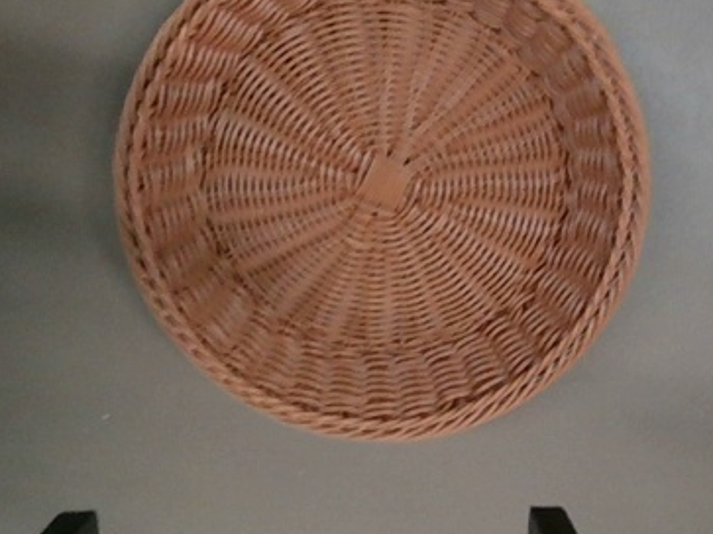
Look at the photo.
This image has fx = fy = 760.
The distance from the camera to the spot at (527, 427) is 50.9cm.
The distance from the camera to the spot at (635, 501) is 52.1cm.
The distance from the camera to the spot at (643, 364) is 49.3cm.
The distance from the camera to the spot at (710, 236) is 46.8cm.
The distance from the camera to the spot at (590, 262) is 43.6cm.
